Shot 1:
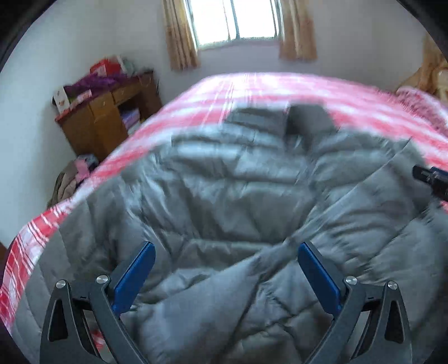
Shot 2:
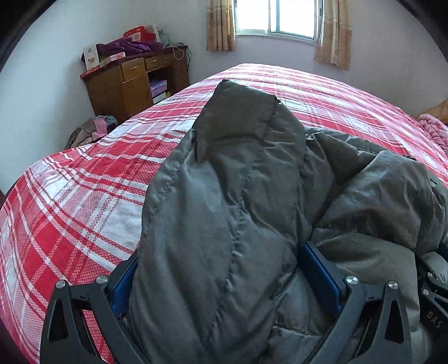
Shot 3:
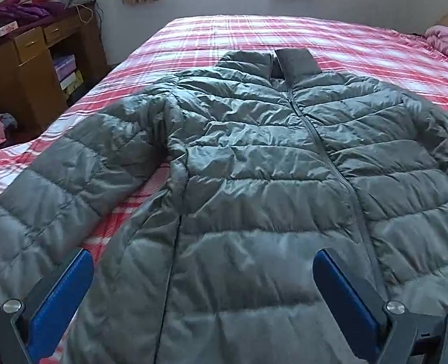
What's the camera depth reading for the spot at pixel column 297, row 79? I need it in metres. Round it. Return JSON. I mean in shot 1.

{"result_m": 0.73}

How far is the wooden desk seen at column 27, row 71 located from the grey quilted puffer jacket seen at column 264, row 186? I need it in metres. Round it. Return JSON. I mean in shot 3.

{"result_m": 1.55}

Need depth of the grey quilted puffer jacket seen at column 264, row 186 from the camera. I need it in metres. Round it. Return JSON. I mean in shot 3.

{"result_m": 0.23}

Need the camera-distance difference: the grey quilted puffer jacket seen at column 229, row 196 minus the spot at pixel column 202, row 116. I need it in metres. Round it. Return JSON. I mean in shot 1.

{"result_m": -0.28}

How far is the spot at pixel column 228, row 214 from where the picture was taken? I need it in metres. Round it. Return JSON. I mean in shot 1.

{"result_m": 0.14}

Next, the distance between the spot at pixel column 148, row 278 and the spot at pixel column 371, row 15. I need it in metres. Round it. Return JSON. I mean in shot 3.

{"result_m": 2.41}

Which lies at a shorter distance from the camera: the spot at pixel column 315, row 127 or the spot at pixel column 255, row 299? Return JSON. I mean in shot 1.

{"result": "spot at pixel column 255, row 299"}

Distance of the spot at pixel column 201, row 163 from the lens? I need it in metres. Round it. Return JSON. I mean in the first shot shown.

{"result_m": 0.18}

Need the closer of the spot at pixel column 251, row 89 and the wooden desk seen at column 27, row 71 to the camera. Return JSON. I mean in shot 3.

{"result": "spot at pixel column 251, row 89"}

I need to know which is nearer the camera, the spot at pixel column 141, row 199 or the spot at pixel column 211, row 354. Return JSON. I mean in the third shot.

{"result": "spot at pixel column 211, row 354"}

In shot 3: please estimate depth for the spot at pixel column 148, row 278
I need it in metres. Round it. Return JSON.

{"result_m": 0.17}

